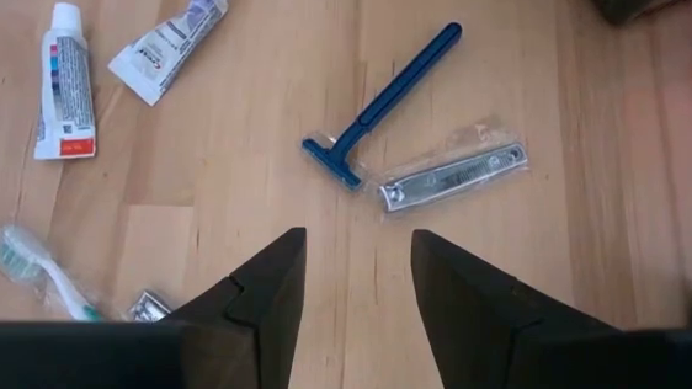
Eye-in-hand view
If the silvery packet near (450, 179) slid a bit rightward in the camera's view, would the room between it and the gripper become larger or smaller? Larger
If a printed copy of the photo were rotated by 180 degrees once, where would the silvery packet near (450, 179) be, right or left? Left
